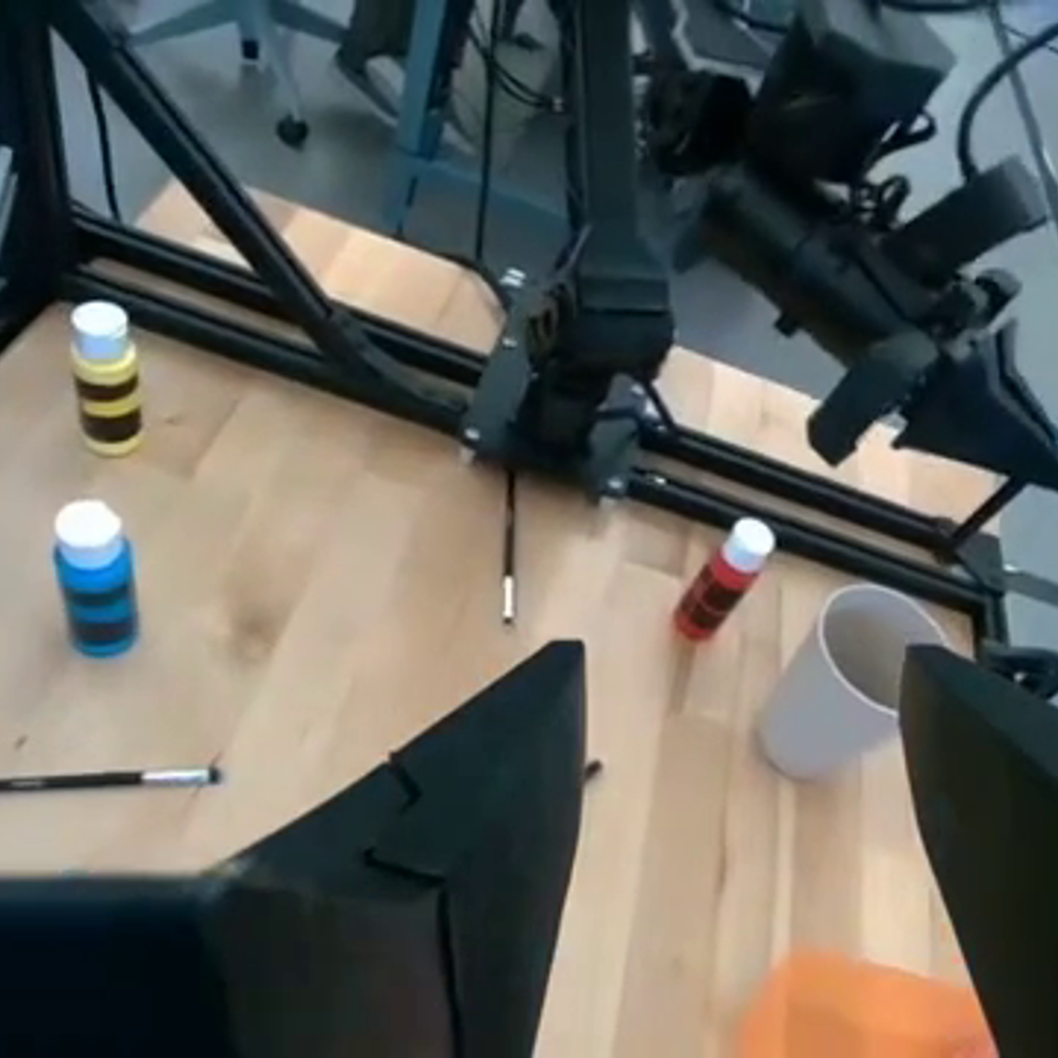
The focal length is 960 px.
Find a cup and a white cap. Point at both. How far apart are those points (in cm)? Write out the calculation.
Cup: pixel (830, 715), depth ~ 54.7 cm
White cap: pixel (98, 321), depth ~ 52.7 cm
Gap in the image plane ~ 46.5 cm
Depth gap = 54.7 - 52.7 = 2.0 cm
Straight-line distance = sqrt(gap in the image plane**2 + depth gap**2) = sqrt(46.5**2 + 2.0**2) = 46.5 cm
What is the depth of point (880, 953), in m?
0.563
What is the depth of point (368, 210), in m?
2.134
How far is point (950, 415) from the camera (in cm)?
41.9
